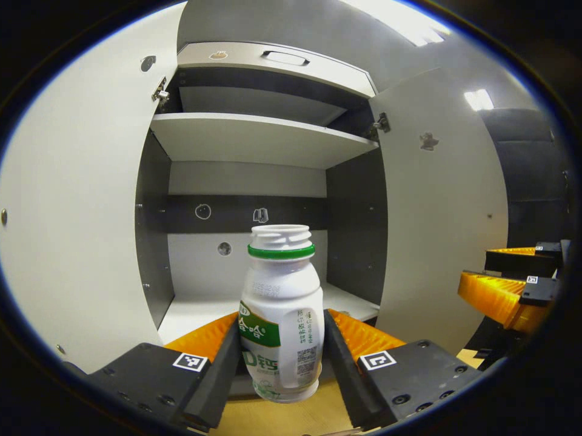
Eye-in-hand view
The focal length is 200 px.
**Okay, how far behind the white bottle located at [281, 315] does the open cabinet located at [253, 139] sit? Tell me briefly.**
The open cabinet located at [253, 139] is farther by 30.3 centimeters.

**How far is point [170, 161] away from the open cabinet located at [253, 139]? Tell me briefly.**
Around 27.8 centimeters, point to point.

**the camera and point [321, 328] less than 20 centimeters apart? (Y/N)**
Y

**From the camera's point of view, how much farther is point [390, 175] than point [418, 313]? Tell me briefly.**
Roughly 9.3 centimeters.

**Work out which of point [354, 197] and point [210, 307] is closer to the camera. Tell me briefly.**
The closer one is point [210, 307].

